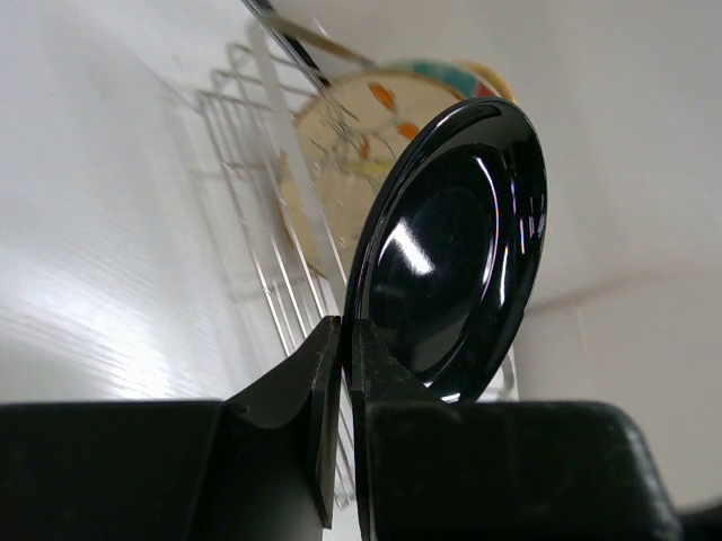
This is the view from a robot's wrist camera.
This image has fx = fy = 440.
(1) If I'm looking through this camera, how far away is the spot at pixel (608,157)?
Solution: 682 millimetres
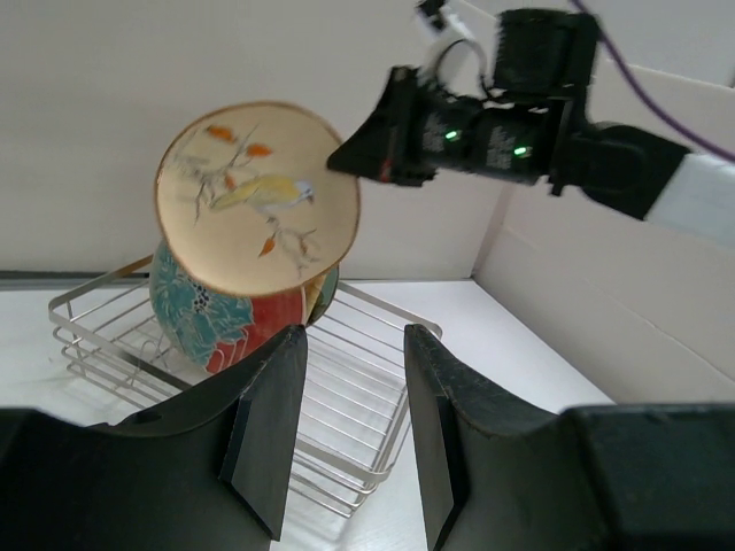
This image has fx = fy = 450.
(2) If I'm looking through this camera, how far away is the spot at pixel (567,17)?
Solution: 301 millimetres
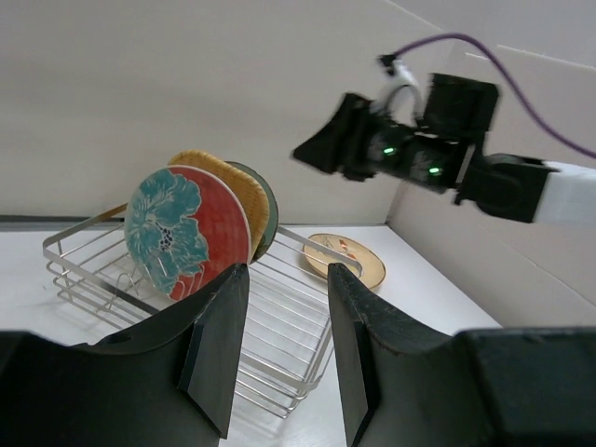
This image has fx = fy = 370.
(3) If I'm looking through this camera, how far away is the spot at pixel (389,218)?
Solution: 1176 millimetres
